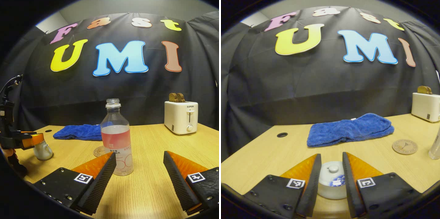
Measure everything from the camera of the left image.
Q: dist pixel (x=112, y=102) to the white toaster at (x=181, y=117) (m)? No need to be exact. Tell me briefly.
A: The direct distance between pixel (x=112, y=102) and the white toaster at (x=181, y=117) works out to 0.31 m.
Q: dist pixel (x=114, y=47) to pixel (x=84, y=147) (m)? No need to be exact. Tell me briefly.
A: The direct distance between pixel (x=114, y=47) and pixel (x=84, y=147) works out to 0.72 m.
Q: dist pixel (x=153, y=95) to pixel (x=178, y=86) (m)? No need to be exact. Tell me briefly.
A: The direct distance between pixel (x=153, y=95) and pixel (x=178, y=86) works out to 0.19 m.
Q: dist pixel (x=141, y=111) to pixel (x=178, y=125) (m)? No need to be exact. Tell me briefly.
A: The direct distance between pixel (x=141, y=111) and pixel (x=178, y=125) works out to 0.29 m.
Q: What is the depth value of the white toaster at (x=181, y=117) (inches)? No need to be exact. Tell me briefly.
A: The estimated depth of the white toaster at (x=181, y=117) from the camera is 13 in.
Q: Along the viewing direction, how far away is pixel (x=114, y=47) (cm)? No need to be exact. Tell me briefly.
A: From the lens, pixel (x=114, y=47) is about 60 cm away.
